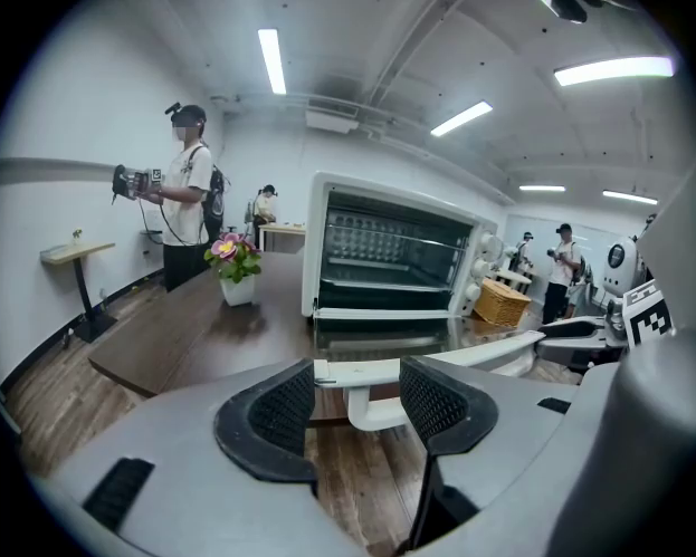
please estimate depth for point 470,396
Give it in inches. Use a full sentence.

In camera coordinates, point 470,396 has a depth of 1.8in.

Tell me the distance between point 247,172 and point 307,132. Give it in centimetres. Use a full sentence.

The straight-line distance between point 247,172 and point 307,132 is 154.1cm.

